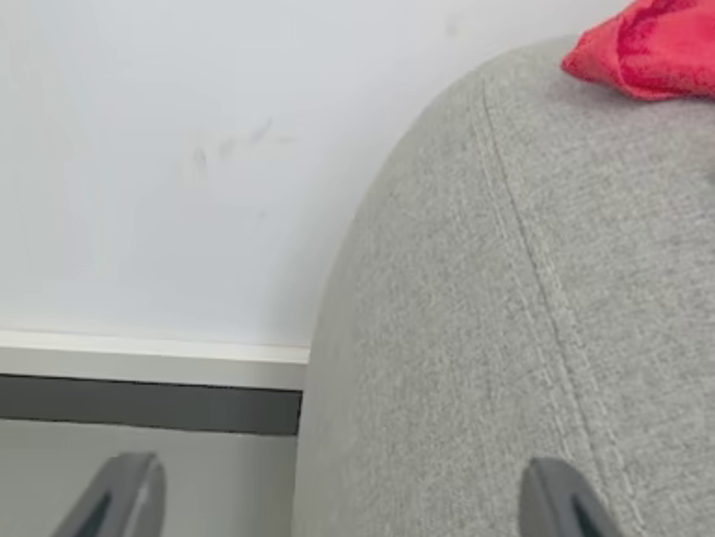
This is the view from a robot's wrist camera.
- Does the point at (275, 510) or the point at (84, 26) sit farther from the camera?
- the point at (275, 510)
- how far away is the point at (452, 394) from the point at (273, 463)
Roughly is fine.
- approx. 39 cm
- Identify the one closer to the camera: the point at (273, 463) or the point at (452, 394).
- the point at (452, 394)
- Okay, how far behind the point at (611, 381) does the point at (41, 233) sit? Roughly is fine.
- approx. 33 cm
